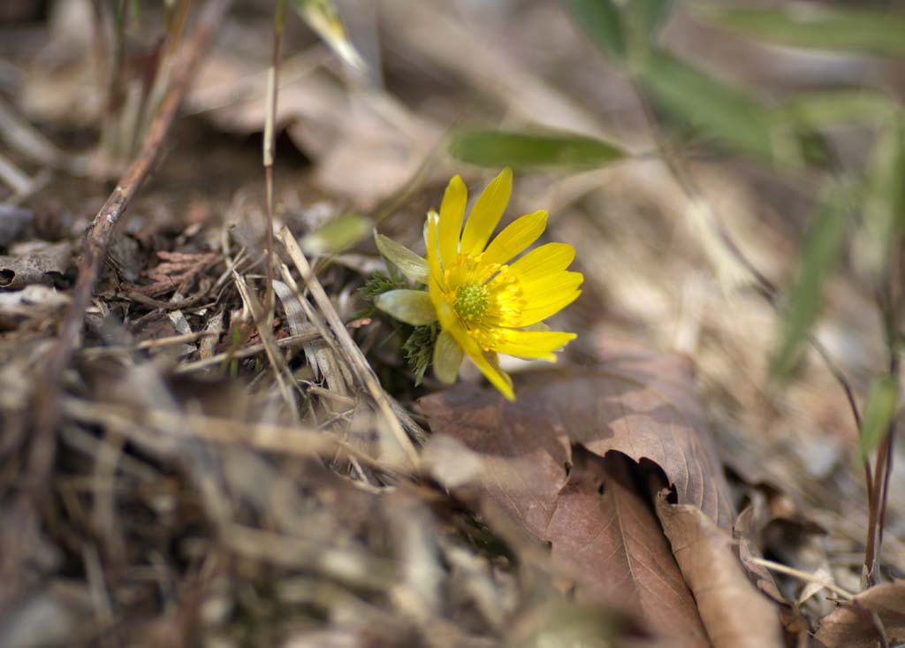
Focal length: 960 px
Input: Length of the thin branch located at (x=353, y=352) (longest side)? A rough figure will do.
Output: Roughly 0.05 m.
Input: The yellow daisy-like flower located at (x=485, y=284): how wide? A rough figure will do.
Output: Roughly 0.04 m.
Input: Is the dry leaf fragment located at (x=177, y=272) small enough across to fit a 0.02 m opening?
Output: Yes.
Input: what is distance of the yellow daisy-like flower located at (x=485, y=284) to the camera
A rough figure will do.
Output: Roughly 0.18 m.
